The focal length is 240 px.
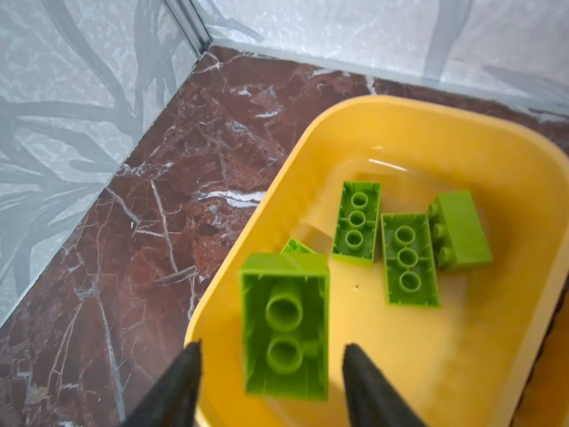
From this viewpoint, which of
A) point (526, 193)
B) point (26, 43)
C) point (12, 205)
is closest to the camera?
point (526, 193)

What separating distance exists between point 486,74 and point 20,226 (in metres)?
0.63

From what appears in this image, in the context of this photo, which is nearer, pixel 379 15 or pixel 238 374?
pixel 238 374

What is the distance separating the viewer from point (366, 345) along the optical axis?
18.9 centimetres

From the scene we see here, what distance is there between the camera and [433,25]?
0.790ft

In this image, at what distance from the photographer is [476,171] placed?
0.19m

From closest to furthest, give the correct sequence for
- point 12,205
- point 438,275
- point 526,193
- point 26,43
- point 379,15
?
1. point 526,193
2. point 438,275
3. point 379,15
4. point 26,43
5. point 12,205

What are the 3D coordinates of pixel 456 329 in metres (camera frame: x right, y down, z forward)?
(0.117, 0.075, 0.176)

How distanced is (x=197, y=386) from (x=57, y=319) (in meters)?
0.34

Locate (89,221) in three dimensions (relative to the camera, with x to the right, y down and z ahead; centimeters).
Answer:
(-28.9, 1.1, 34.0)

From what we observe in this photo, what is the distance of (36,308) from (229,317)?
0.32 m

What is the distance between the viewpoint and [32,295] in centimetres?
32.1

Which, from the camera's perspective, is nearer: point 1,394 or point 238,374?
point 238,374

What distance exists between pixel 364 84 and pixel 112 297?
0.38m

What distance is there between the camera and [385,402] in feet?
0.21

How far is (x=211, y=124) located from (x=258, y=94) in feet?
0.25

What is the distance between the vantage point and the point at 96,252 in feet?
1.03

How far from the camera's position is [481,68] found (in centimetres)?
24.6

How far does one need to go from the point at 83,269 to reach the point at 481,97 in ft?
1.61

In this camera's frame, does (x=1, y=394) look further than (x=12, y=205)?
No

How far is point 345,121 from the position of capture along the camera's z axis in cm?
20.7

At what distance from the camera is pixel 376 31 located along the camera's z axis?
0.27m

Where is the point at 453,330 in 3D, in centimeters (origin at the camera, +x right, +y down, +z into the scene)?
(11.5, 7.6, 17.6)
